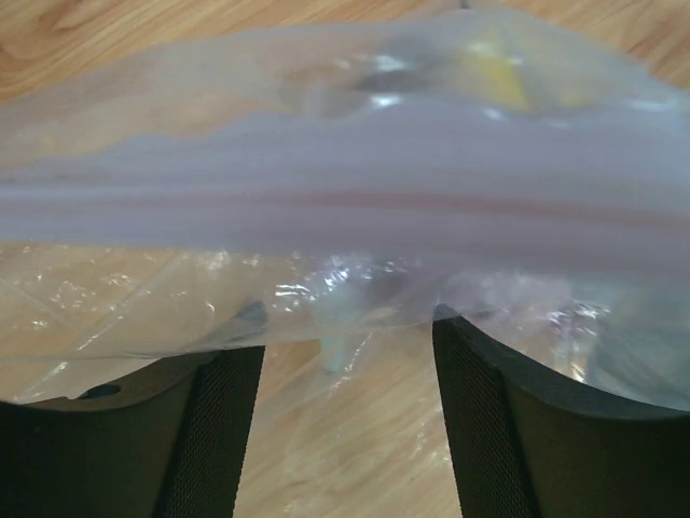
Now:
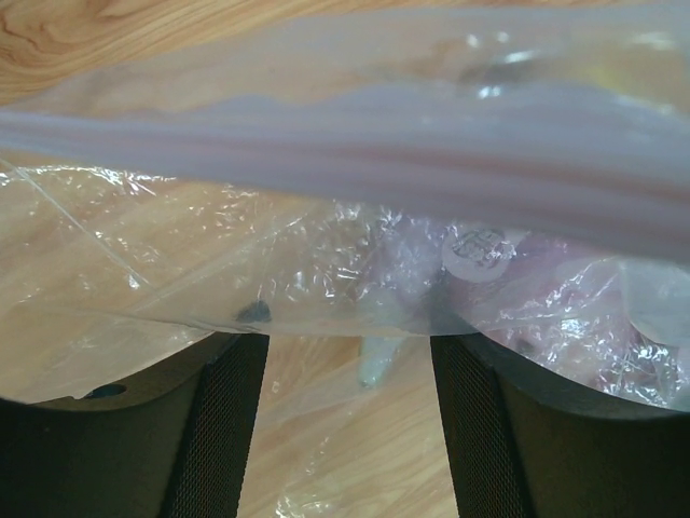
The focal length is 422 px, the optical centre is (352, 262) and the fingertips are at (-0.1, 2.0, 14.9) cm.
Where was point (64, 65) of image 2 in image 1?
[26, 80]
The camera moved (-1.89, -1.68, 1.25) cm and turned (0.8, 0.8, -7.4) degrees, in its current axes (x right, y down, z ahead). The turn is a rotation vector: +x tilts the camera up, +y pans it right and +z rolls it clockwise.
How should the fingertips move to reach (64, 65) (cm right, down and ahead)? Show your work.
Same point in image 1: (26, 80)
Lens distortion: small
With the camera's turn undone = (26, 80) rotated by (-0.8, -0.8, 7.4) degrees = (45, 44)
Shift in y = 44 - 65 = -21 px
Pixels from centre = 44 - 262 = -218 px
Depth = (focal length · move down - pixels from centre · move ahead) / shift = (422 · (-1.68) - (-218) · 1.25) / (-21) = (-708.96 - (-272.5)) / (-21) = -436.46 / (-21) = 20.8 cm
Right of the camera ≈ -14.4 cm
Down from the camera ≈ -9.8 cm
Offset = (right, down, depth) - fingertips = (-14.4, -9.8, 20.8) - (-0.1, 2.0, 14.9) = (-14.3, -11.8, 5.9) cm
Between the fingers? no
